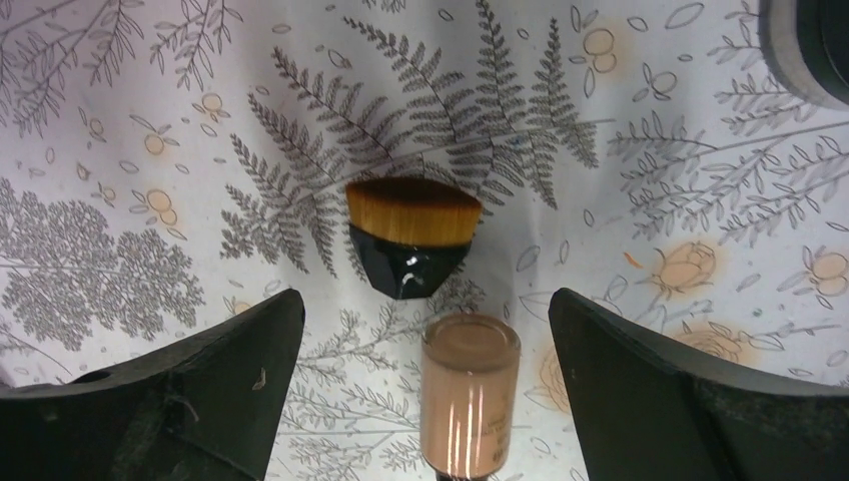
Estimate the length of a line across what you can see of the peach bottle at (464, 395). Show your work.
True size: about 3.3 cm
Endpoints: (421, 395), (513, 397)
Size in the image = sqrt((513 - 421)^2 + (397 - 395)^2) = 92 px
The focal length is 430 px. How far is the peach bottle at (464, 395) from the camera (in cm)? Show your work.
Depth = focal length * true size / size in the image = 430 * 3.3 / 92 = 15.4 cm
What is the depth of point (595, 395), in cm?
10.9
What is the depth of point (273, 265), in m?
0.19
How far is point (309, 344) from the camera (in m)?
0.20
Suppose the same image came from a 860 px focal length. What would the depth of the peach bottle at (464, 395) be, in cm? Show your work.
Depth = focal length * true size / size in the image = 860 * 3.3 / 92 = 30.8 cm
